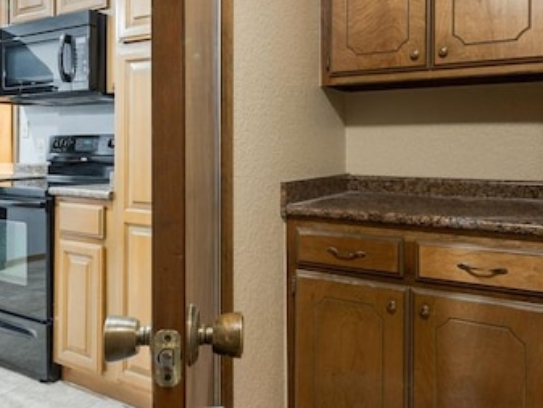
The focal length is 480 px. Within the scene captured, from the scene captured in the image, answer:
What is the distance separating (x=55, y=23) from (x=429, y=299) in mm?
2263

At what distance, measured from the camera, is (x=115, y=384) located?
7.57 feet

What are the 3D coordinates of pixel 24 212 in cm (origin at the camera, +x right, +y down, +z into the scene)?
(-120, 3, 231)

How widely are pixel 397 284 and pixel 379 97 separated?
95 cm

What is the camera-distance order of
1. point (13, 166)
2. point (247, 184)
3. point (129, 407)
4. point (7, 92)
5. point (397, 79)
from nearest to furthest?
1. point (247, 184)
2. point (397, 79)
3. point (129, 407)
4. point (7, 92)
5. point (13, 166)

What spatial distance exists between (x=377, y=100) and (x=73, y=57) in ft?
5.17

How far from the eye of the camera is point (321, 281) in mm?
1717

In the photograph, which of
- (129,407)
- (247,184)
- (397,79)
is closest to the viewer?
(247,184)

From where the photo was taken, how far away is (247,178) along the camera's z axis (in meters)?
1.46

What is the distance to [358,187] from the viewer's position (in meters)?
2.22

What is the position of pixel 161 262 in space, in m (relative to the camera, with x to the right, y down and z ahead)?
(-0.12, 0.06, 0.52)

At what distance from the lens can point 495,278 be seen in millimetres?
1452

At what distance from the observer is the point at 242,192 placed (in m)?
1.44

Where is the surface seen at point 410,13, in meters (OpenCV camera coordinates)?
(0.52, -0.72, 1.75)

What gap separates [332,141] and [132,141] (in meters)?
0.87

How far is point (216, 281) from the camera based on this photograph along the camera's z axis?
44.7 inches

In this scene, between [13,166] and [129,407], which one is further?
[13,166]

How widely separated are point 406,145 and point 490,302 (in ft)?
2.83

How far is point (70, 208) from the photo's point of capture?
2217 millimetres

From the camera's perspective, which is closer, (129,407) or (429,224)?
(429,224)

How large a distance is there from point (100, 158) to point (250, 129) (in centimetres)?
174

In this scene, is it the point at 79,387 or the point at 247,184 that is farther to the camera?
the point at 79,387

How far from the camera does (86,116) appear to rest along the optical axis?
305 cm
